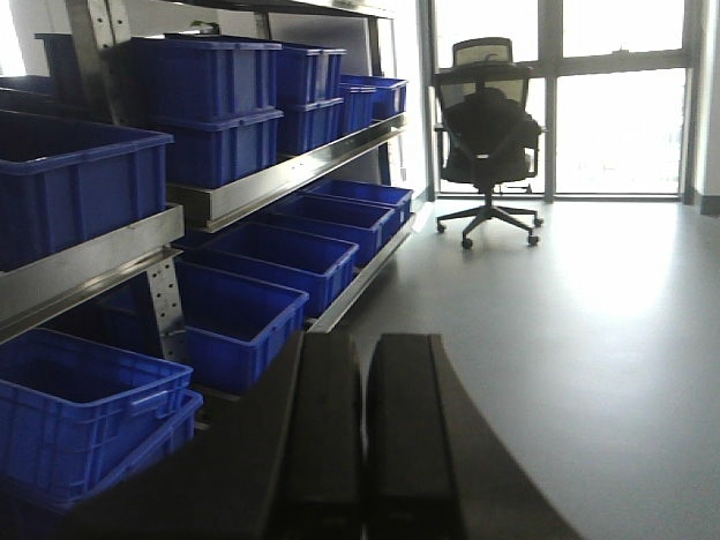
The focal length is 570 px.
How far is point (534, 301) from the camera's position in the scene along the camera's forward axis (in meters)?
2.416

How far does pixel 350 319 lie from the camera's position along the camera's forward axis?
7.871 ft

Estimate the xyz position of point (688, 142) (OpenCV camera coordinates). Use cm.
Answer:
(202.8, -79.1, 356.8)

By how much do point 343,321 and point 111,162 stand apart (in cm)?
151.0

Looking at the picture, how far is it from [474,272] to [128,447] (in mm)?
2012

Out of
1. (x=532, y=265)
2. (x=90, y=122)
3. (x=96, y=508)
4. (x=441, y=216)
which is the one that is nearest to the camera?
(x=96, y=508)

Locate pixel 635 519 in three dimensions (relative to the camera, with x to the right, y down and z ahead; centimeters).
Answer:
(60.1, 54.6, 129.6)

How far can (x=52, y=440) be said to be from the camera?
94.4 cm

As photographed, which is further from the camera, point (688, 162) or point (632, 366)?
point (688, 162)

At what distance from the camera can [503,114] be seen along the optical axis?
300.2 cm

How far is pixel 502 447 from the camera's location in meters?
0.089

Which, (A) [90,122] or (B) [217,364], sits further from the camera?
(B) [217,364]

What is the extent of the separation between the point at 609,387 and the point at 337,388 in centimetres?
187.6

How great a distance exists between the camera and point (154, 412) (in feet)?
3.612

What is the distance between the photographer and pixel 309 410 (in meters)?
0.095

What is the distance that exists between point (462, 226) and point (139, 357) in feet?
8.476

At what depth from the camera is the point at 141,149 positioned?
3.315 feet

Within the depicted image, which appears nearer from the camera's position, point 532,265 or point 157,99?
point 157,99

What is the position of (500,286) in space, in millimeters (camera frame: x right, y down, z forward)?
(633, 74, 2597)

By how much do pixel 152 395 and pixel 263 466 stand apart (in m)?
1.084

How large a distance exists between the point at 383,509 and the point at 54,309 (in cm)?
93.9

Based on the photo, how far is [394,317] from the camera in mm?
2364

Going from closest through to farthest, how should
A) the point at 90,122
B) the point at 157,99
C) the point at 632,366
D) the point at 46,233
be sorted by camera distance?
1. the point at 46,233
2. the point at 90,122
3. the point at 157,99
4. the point at 632,366
